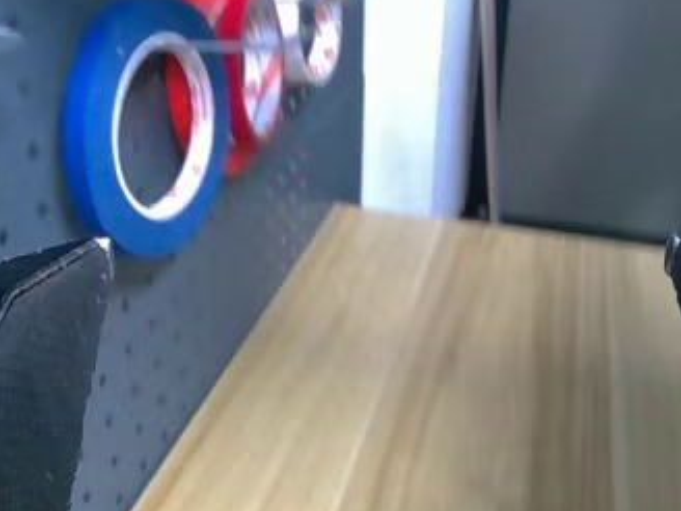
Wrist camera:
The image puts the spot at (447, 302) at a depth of 58.8 cm.
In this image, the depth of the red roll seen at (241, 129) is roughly 42.5 cm.
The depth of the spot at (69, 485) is 9.1 cm.
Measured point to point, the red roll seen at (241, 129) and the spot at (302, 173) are 17.8 cm apart.
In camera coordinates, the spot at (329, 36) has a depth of 53.5 cm.
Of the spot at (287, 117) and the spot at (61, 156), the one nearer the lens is the spot at (61, 156).
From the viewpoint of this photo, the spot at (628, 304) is 59.4 cm away.
